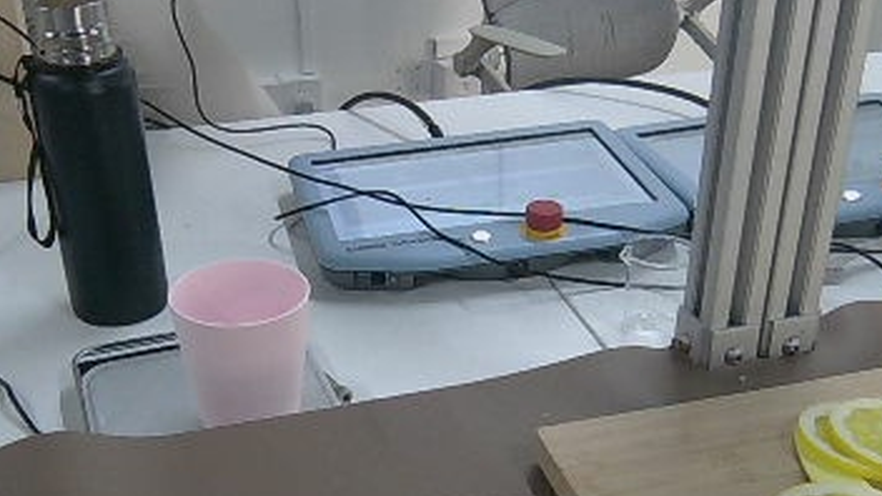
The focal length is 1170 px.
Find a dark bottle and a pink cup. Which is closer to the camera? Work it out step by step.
Dark bottle: at (83, 86), depth ≈ 75.8 cm
Pink cup: at (241, 311), depth ≈ 63.8 cm
Comparison: 63.8 < 75.8
Closer to the camera: pink cup
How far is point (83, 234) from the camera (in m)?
0.810
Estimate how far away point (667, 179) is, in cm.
98.6
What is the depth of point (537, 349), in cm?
81.3
